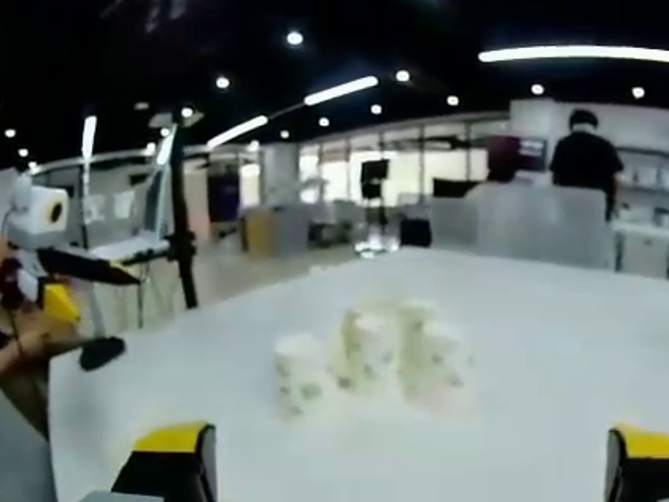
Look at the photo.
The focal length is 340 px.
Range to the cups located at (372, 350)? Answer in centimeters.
32.2 cm
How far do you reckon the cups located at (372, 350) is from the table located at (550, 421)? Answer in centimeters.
19.5 cm
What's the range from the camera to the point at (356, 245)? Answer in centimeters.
543.1 cm
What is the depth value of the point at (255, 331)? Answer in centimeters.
55.8 cm
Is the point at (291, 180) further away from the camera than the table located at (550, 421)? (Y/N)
Y
